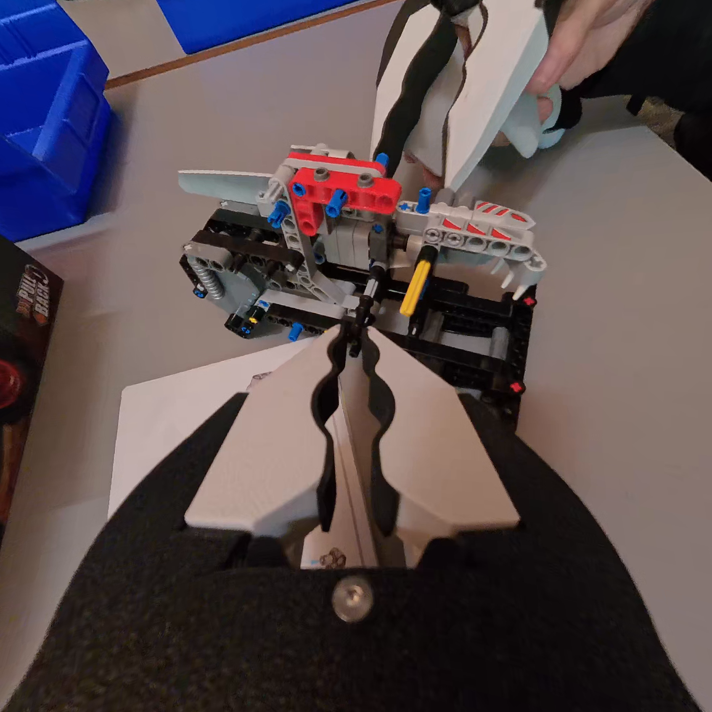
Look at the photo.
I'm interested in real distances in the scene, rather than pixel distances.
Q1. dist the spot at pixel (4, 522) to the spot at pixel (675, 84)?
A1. ~45.9 cm

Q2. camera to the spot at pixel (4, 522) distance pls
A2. ~17.2 cm

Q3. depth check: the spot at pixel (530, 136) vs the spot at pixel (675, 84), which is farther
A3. the spot at pixel (675, 84)

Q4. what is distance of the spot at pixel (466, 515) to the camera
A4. ~6.5 cm

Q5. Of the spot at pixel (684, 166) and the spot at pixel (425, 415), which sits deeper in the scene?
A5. the spot at pixel (684, 166)

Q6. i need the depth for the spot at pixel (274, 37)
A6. ~39.9 cm

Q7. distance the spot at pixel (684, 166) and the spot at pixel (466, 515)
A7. ~28.5 cm

